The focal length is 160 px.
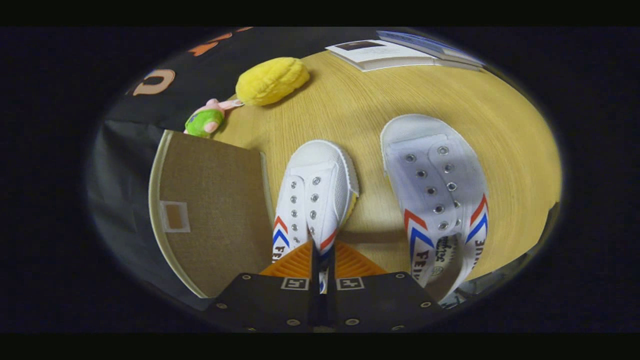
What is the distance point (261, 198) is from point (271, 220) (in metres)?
0.039

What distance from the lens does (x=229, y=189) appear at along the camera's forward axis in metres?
0.179

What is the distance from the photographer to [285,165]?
0.225 metres

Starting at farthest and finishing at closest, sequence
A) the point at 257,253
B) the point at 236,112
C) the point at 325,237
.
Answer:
the point at 236,112 > the point at 257,253 > the point at 325,237

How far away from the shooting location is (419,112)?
147 millimetres

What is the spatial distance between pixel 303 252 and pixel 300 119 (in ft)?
0.682

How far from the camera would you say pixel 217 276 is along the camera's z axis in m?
0.120

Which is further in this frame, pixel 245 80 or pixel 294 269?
pixel 245 80

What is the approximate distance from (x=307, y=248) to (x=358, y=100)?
8.11 inches

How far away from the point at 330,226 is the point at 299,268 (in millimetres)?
46

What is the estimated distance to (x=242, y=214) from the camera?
185 mm

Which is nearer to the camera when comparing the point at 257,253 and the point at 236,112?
the point at 257,253

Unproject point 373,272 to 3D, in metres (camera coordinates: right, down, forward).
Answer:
(0.029, 0.060, 0.084)

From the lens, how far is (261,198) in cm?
22.4

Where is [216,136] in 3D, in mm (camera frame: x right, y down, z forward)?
(-327, -174, 393)

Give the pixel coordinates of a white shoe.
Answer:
(312, 200)

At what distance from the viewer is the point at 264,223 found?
21.3cm

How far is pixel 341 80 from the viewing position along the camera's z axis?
0.660 feet
